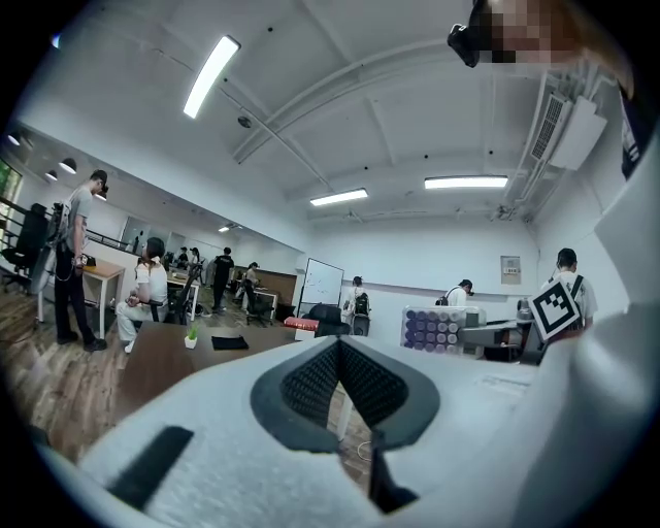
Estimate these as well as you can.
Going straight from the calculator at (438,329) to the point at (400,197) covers 11.1 ft.
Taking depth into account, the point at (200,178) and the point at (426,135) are 12.6 ft apart.
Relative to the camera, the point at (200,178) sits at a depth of 7.1 ft.
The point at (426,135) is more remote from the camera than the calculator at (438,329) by 4.7 ft.
